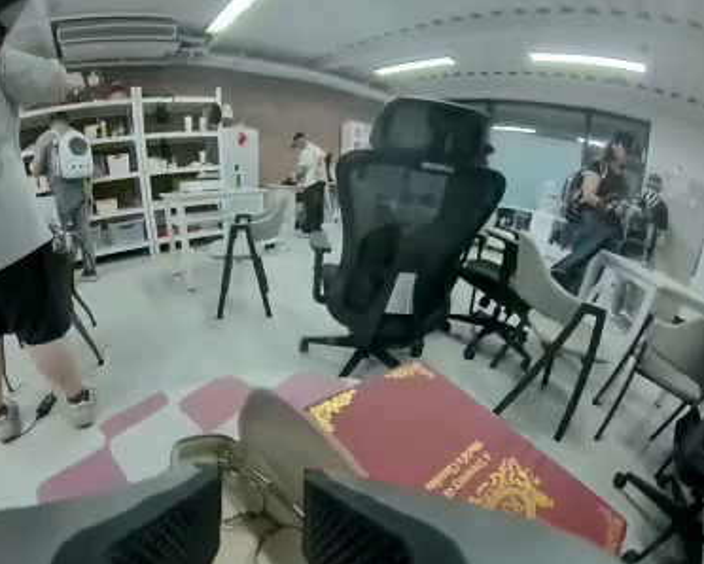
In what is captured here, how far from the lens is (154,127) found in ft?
8.637

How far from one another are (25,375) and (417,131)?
2015 millimetres

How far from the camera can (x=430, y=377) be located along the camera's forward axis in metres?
0.298

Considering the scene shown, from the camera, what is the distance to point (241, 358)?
1.337 metres

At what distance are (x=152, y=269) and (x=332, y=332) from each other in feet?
6.689

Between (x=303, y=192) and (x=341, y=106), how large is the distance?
6.068ft

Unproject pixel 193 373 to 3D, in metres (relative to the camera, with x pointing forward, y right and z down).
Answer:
(1.162, -0.743, 0.432)

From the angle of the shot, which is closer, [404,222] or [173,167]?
[404,222]

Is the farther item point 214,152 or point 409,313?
point 214,152

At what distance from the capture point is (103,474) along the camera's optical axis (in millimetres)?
149

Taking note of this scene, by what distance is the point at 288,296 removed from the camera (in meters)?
2.108

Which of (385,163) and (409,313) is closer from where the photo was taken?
(385,163)

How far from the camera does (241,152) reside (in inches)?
132.66

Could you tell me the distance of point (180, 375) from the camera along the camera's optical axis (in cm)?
112.9

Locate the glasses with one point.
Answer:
[228,464]

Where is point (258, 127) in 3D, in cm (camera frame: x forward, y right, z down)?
(382.1, -121.7, -227.6)

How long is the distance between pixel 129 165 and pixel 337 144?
10.893 ft

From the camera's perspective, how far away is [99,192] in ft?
7.829
